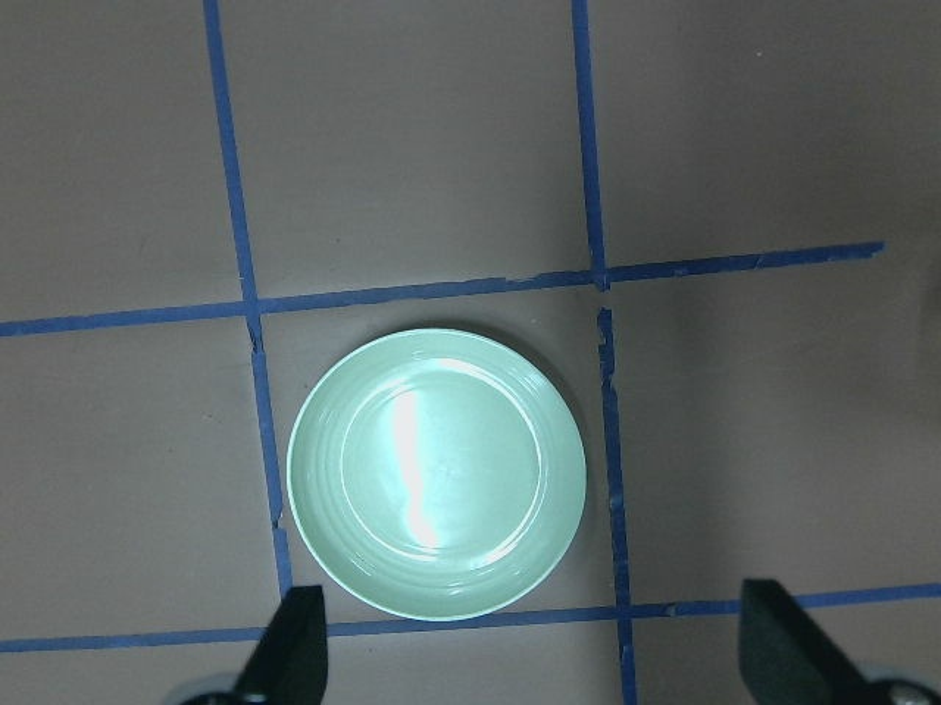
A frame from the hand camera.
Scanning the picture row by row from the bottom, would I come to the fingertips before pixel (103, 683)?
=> No.
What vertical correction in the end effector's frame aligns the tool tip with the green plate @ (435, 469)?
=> Down: 5.9cm.
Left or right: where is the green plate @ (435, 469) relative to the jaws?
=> Left.
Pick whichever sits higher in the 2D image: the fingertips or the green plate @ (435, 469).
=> The green plate @ (435, 469).
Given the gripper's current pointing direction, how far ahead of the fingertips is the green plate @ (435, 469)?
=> Around 31.5cm.
